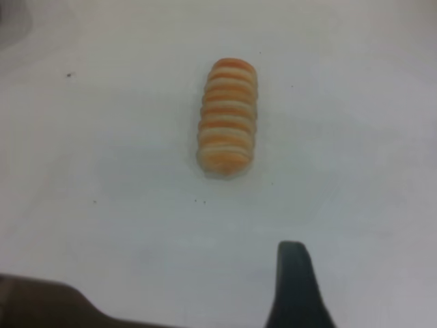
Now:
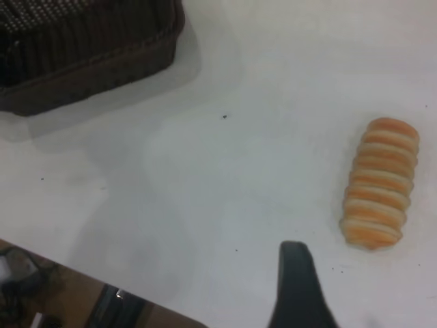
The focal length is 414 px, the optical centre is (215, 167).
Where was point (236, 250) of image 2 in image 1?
[95, 200]
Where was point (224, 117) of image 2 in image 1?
[69, 75]
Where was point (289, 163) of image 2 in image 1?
[142, 111]
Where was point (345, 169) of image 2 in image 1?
[196, 111]
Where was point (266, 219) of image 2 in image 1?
[125, 165]
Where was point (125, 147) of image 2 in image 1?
out of view
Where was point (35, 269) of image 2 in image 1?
out of view
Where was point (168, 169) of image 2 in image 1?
[7, 129]
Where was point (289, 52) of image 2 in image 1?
[131, 12]
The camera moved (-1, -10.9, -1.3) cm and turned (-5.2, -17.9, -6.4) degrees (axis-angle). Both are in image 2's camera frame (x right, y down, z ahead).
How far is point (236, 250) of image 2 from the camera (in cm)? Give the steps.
Same point in image 1: (95, 200)
Lens distortion: small
With the camera's turn undone = (95, 200) rotated by (5.2, 17.9, 6.4) degrees = (227, 156)
Parallax in y = 156 - 250 = -94 px
Pixels from centre = 156 - 167 = -11 px
Depth = (focal length * move down - pixels from centre * move ahead) / parallax = (414 * (-10.9) - (-11) * (-1.3)) / (-94) = (-4512.6 - 14.3) / (-94) = -4526.9 / (-94) = 48.2 cm
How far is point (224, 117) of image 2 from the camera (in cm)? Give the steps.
Same point in image 1: (69, 75)
Lens distortion: small
With the camera's turn undone = (69, 75) rotated by (5.2, 17.9, 6.4) degrees = (215, 32)
Parallax in y = 32 - 117 = -85 px
Pixels from centre = 32 - 167 = -135 px
Depth = (focal length * move down - pixels from centre * move ahead) / parallax = (414 * (-10.9) - (-135) * (-1.3)) / (-85) = (-4512.6 - 175.5) / (-85) = -4688.1 / (-85) = 55.2 cm
